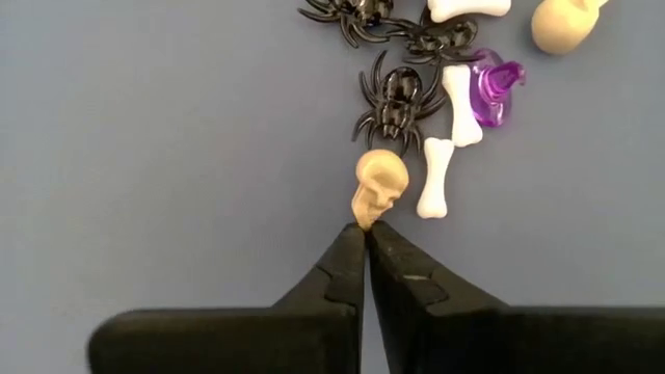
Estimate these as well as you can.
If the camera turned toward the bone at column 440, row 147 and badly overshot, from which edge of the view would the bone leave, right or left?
left
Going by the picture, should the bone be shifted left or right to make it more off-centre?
right
